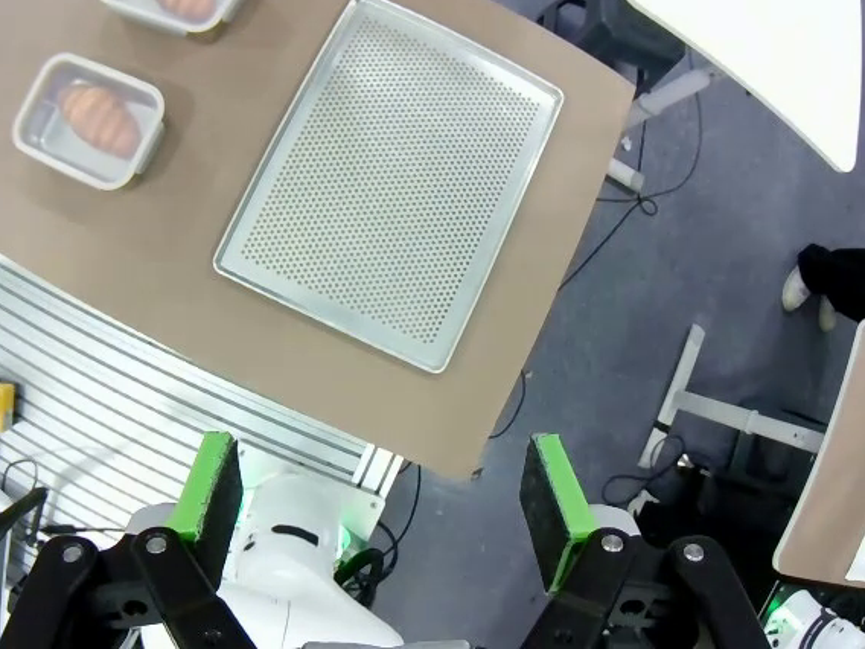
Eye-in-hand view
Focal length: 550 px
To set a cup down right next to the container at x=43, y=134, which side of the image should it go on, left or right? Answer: left
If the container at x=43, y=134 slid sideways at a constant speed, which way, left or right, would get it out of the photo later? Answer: right
